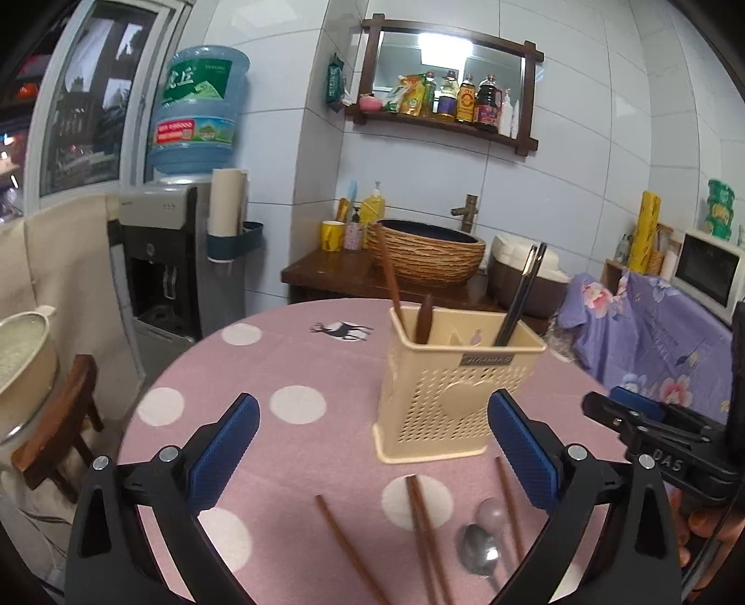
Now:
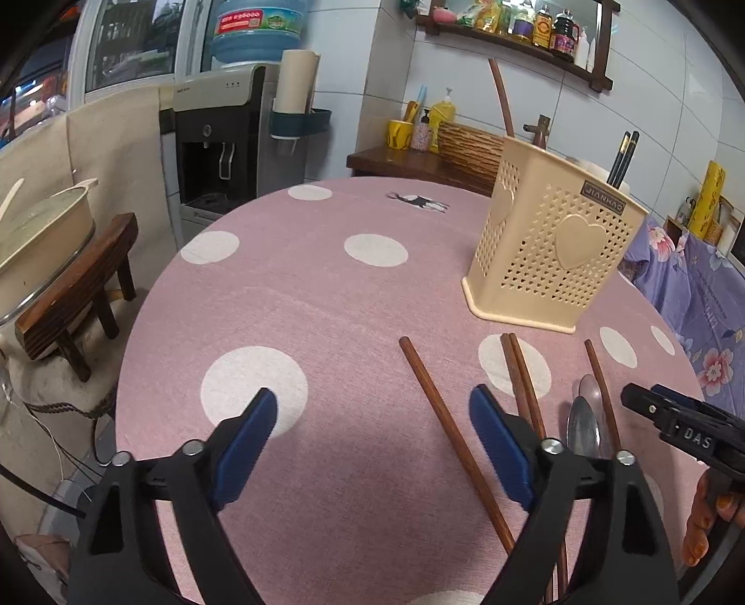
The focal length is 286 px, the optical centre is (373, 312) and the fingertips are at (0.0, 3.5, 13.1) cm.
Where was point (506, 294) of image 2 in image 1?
[406, 444]
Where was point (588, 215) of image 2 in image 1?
[472, 378]
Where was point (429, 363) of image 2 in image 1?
[340, 514]
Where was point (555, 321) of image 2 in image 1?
[462, 449]
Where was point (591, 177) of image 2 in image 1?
[469, 350]
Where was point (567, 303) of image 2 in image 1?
[469, 437]
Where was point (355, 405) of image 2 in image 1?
[285, 549]
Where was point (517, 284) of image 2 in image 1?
[414, 437]
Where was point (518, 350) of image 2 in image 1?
[419, 490]
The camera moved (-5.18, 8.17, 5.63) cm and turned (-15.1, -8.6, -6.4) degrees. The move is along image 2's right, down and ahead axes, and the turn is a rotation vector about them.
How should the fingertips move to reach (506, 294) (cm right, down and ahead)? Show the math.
In image 1: (406, 444)
Lens distortion: too large to triangulate
Estimated depth ≈ 22.7 cm
Right of the camera ≈ 11.4 cm
Down from the camera ≈ -1.5 cm
From the fingertips = (right, down, depth) − fingertips = (11.4, -1.5, 22.7) − (0.0, 3.5, 13.1) = (11.4, -5.0, 9.6) cm
If I closed now, would that point be between the fingertips? no
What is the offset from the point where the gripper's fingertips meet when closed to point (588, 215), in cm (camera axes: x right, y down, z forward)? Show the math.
In image 1: (472, 378)
Lens distortion: too large to triangulate
Estimated depth ≈ 16.4 cm
Right of the camera ≈ 16.6 cm
Down from the camera ≈ -7.4 cm
From the fingertips = (right, down, depth) − fingertips = (16.6, -7.4, 16.4) − (0.0, 3.5, 13.1) = (16.6, -10.9, 3.3) cm
If I closed now, would that point be between the fingertips? no
